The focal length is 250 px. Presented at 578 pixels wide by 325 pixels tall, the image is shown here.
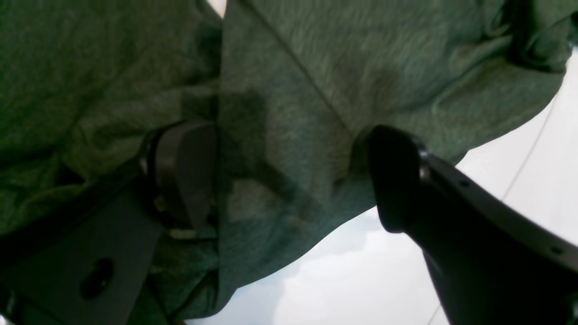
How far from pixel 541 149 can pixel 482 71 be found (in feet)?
0.303

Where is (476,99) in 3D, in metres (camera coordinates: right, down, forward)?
(0.085, -0.029, 0.113)

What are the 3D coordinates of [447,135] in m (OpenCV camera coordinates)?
(0.071, -0.012, 0.111)

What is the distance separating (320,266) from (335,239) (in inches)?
0.85

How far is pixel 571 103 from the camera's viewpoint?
154 millimetres

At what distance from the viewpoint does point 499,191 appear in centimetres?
16.3

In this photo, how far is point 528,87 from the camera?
0.369ft

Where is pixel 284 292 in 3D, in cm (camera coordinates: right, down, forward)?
(-0.4, 8.8, 16.7)

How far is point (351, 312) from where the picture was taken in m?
0.174

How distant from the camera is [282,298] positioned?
16.8 centimetres

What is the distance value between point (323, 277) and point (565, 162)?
18.0cm

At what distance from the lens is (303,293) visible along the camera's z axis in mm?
169

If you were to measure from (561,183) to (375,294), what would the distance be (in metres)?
0.147

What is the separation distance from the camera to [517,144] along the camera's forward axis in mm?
157

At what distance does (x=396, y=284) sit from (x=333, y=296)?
0.146 feet

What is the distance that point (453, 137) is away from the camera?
4.36 inches

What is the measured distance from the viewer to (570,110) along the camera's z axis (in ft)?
0.508
